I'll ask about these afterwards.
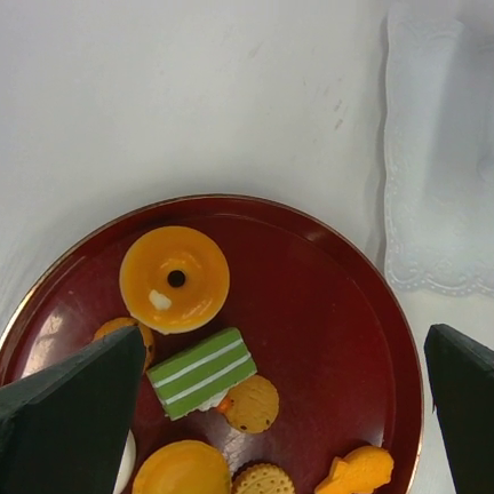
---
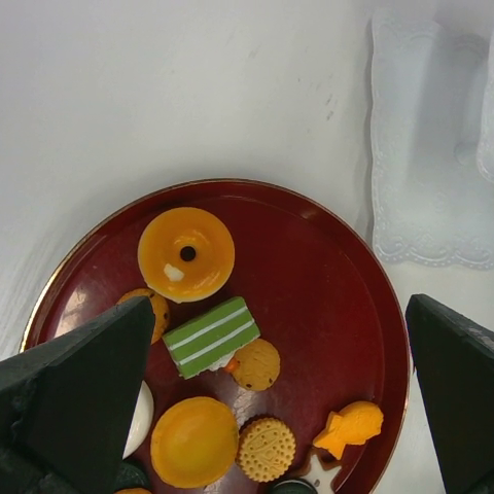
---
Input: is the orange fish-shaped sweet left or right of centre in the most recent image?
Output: right
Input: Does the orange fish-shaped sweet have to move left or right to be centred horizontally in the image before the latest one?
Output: left
